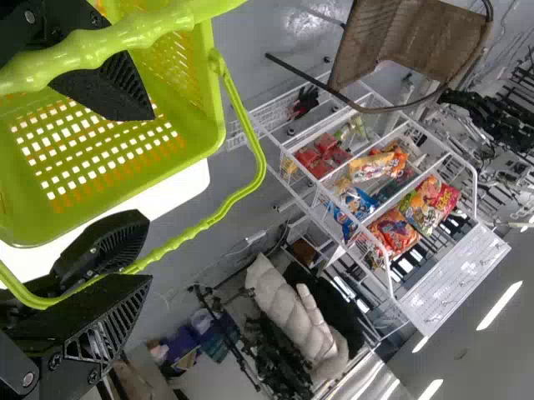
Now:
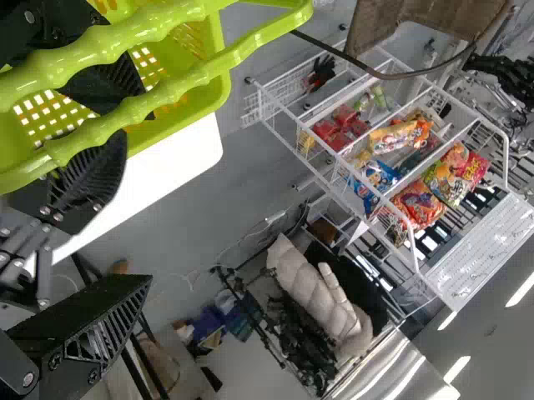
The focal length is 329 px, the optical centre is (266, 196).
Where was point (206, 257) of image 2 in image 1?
[185, 275]
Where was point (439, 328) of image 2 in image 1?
[413, 351]
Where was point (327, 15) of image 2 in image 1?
[313, 49]
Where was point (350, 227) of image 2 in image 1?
[329, 248]
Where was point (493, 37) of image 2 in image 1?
[465, 75]
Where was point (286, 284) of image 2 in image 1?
[264, 304]
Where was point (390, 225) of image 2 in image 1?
[366, 251]
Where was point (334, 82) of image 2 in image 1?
[317, 111]
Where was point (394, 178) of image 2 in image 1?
[371, 206]
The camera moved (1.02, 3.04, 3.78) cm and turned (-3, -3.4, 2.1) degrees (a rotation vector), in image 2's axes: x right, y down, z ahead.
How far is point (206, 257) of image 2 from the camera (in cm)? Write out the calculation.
Same point in image 1: (185, 275)
Lens distortion: small
Without the rotation = (185, 275) rotated by (3, 3.4, -2.1) degrees = (209, 259)
Shift in x = 209 − 206 = 3 px, too small to triangulate
Estimated depth ≈ 301.7 cm
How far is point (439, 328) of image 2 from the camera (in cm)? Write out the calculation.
Same point in image 1: (413, 351)
Lens distortion: small
Without the rotation = (413, 351) rotated by (3, 3.4, -2.1) degrees = (439, 329)
Shift in y = 329 − 328 = 1 px, too small to triangulate
Estimated depth ≈ 696.5 cm
